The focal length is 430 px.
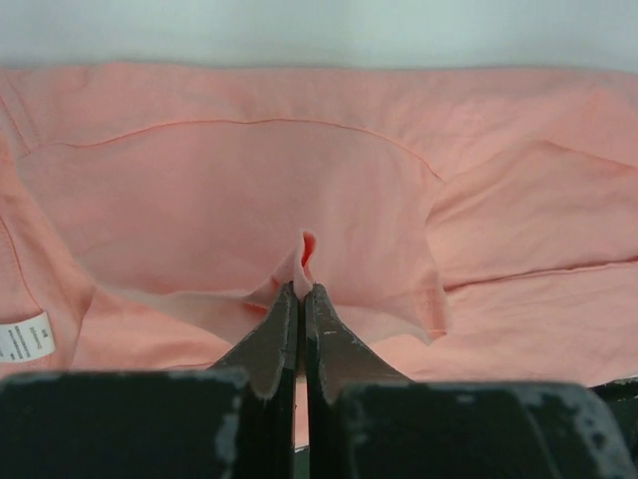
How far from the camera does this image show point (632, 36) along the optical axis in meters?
0.33

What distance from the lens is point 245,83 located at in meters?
0.25

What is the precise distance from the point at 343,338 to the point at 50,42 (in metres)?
0.23

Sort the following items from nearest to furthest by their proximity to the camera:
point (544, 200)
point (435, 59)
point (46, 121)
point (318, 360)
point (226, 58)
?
point (318, 360), point (46, 121), point (226, 58), point (435, 59), point (544, 200)

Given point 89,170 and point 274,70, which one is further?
point 274,70

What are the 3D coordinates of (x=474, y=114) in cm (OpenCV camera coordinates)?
(10.1, -8.2, 28.5)

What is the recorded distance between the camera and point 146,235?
0.786 ft

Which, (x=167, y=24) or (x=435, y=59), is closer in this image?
(x=167, y=24)

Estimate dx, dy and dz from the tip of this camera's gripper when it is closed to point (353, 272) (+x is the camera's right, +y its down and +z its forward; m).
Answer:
(0.025, 0.000, 0.094)

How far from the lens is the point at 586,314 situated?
35.9 centimetres

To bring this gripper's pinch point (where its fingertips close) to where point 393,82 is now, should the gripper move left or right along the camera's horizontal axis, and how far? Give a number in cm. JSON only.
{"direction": "right", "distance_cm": 5.2}

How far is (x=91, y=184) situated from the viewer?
0.23 meters

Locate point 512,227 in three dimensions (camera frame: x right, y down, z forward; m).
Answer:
(0.144, -0.009, 0.325)

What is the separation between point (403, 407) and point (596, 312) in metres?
0.40

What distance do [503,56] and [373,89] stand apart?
104 millimetres

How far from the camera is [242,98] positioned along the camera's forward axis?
0.25m

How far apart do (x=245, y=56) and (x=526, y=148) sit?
20.8 centimetres

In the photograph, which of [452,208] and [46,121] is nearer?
[46,121]

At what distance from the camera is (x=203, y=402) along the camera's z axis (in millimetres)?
32

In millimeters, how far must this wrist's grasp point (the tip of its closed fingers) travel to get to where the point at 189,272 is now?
113

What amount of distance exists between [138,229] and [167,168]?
38 mm

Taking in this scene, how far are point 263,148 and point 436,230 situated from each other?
134 mm

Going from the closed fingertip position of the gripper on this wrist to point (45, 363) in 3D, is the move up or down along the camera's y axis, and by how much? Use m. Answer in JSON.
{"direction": "down", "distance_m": 0.053}

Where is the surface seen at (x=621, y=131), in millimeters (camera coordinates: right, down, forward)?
(225, -81, 324)

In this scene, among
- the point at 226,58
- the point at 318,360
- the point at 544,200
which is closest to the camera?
the point at 318,360

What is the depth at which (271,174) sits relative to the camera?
0.25 m

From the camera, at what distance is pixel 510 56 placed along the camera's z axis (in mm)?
301
